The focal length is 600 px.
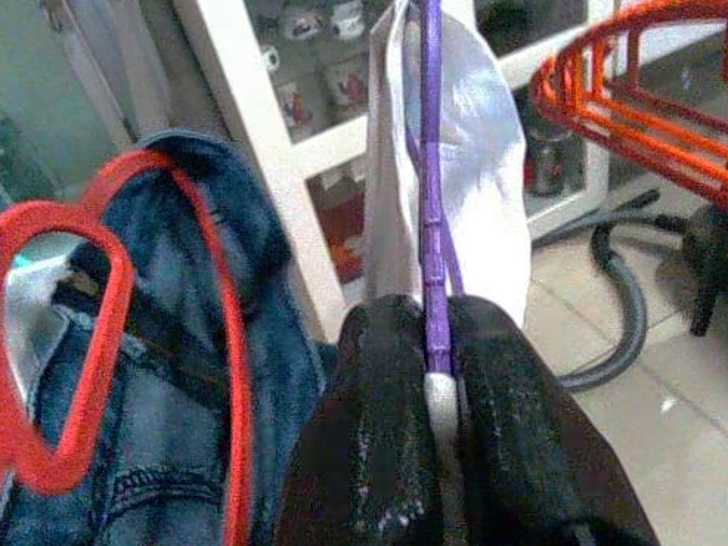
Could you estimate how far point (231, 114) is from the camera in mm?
835

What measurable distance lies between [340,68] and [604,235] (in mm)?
621

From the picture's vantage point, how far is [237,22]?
74.0cm

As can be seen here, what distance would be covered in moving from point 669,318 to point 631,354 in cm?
12.1

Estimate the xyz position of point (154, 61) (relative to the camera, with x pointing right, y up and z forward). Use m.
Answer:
(-0.314, 0.317, 0.893)

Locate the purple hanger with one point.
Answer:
[430, 111]

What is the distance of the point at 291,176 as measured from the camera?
2.806ft

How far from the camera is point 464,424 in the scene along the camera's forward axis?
69 mm

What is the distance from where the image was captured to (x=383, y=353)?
76 millimetres

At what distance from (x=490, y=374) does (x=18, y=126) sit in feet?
3.845

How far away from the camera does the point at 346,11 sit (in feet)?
2.656

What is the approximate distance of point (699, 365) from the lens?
0.938 meters

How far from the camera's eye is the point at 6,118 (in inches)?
40.24

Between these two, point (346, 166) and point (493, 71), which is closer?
point (493, 71)

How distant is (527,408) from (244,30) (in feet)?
2.525

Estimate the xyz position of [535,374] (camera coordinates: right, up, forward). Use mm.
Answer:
(21, -12, 73)

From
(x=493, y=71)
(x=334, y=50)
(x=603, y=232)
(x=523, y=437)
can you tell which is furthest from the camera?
(x=603, y=232)

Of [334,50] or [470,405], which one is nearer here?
[470,405]
